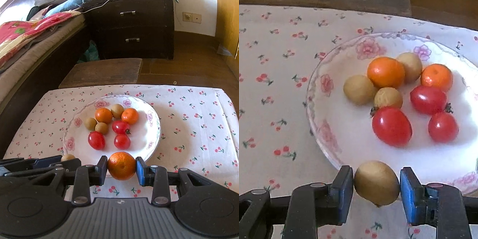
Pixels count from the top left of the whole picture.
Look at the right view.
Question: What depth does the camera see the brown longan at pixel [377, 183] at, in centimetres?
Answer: 13.8 centimetres.

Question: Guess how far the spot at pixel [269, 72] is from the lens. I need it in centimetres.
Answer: 27.0 centimetres.

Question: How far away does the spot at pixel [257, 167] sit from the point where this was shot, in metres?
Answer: 0.209 metres.

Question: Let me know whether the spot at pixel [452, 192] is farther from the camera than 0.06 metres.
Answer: Yes.

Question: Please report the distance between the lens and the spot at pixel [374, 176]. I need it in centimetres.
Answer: 13.9 centimetres.

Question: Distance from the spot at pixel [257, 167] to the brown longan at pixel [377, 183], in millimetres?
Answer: 117 millimetres.

